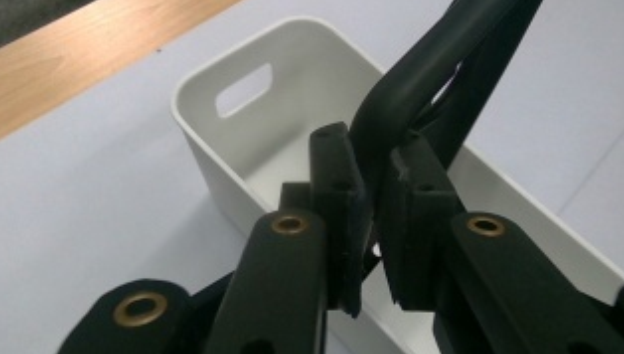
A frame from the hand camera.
farther from camera (the spot at pixel <322, 30> vs the spot at pixel <597, 14>):
spot at pixel <597, 14>
distance camera to the spot at pixel <156, 227> (cm):
27.3
depth to the spot at pixel <54, 120> (cm):
30.8
the spot at pixel <348, 148> or the spot at pixel <529, 92> farther away:
spot at pixel <529, 92>
camera-to-spot at pixel <611, 195> distance (cm):
30.0
